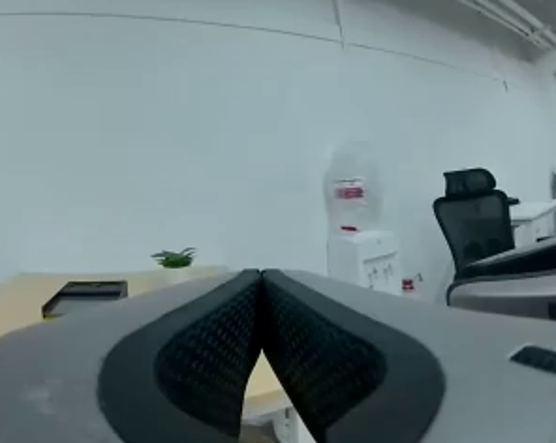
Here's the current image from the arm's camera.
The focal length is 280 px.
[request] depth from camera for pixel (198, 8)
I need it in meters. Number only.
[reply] 1.29
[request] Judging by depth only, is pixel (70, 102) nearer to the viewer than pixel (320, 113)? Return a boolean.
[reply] true
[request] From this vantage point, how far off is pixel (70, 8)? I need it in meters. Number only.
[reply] 1.00
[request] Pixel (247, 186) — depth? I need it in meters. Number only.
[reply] 1.48
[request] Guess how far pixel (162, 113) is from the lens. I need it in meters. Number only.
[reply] 1.28
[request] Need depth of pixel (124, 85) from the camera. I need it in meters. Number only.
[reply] 1.19
